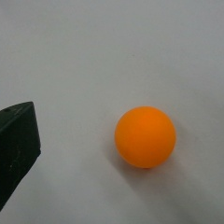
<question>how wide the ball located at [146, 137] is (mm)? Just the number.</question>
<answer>38</answer>
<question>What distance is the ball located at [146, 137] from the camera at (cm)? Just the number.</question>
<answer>12.2</answer>
